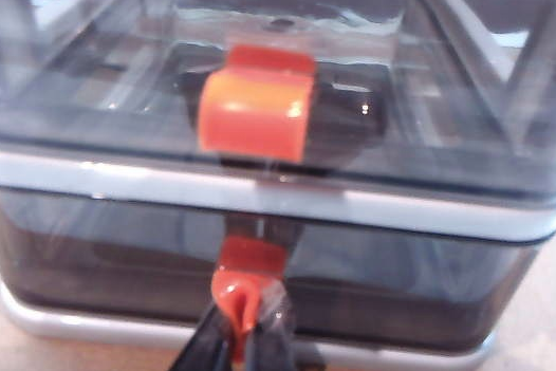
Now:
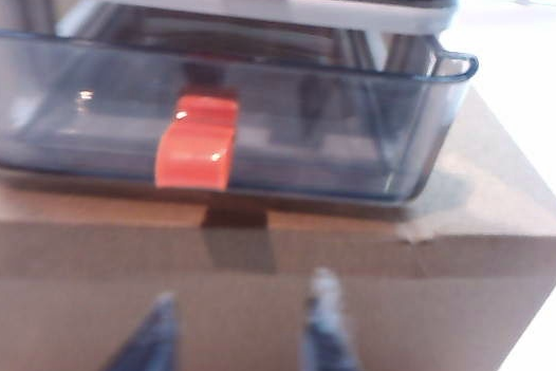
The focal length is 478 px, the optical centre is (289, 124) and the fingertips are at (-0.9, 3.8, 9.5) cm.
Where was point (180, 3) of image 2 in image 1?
[204, 199]
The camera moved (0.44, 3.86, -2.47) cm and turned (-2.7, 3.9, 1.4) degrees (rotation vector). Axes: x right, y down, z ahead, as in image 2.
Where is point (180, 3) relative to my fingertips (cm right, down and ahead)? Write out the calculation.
In image 1: (204, 199)
Lens distortion: small
With the camera's turn undone = (204, 199) rotated by (2.7, -3.9, -1.4) degrees = (172, 179)
Parallax in y = 179 - 3 = 176 px
Pixels from centre = 179 - 124 = 55 px
Depth = (focal length * move down - pixels from centre * move ahead) / parallax = (478 * 3.86 - 55 * (-2.47)) / 176 = (1845.08 - (-135.85)) / 176 = 1980.93 / 176 = 11.3 cm
Right of the camera = (x - centre x) * depth / focal length = (180 - 289) * 11.3 / 478 = -2.6 cm
Down from the camera = (y - centre y) * depth / focal length = (3 - 124) * 11.3 / 478 = -2.9 cm
Offset = (right, down, depth) - fingertips = (-2.6, -2.9, 11.3) - (-0.9, 3.8, 9.5) = (-1.7, -6.7, 1.8) cm
Between the fingers? no
